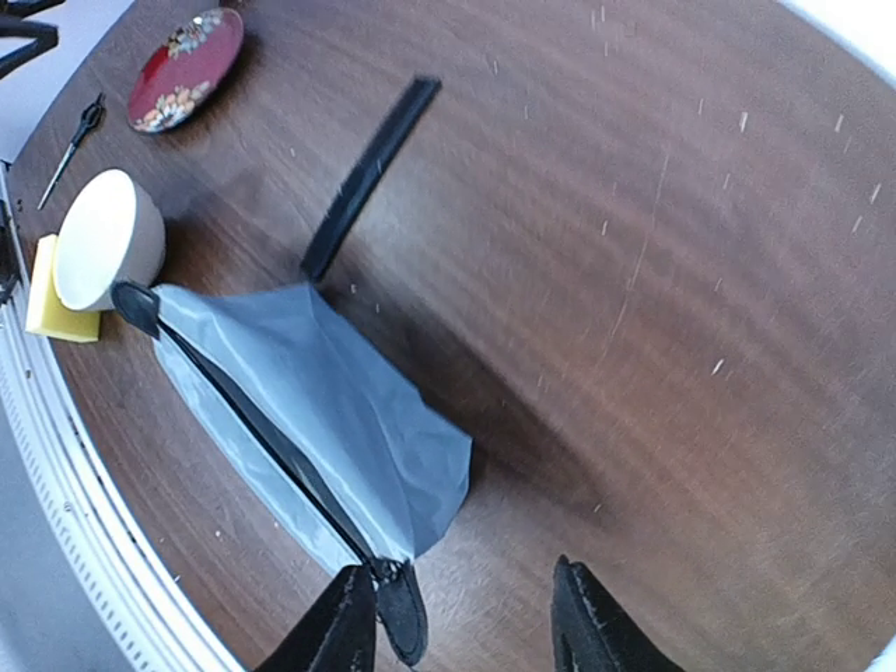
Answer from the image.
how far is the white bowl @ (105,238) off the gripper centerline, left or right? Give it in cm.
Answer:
28.3 to the left
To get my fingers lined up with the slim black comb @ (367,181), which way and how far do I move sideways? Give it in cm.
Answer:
6.3 to the left
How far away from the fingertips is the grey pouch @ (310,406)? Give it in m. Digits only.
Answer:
0.122
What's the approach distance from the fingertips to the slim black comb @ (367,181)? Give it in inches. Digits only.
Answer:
10.5
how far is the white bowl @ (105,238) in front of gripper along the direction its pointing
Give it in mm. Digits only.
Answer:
246
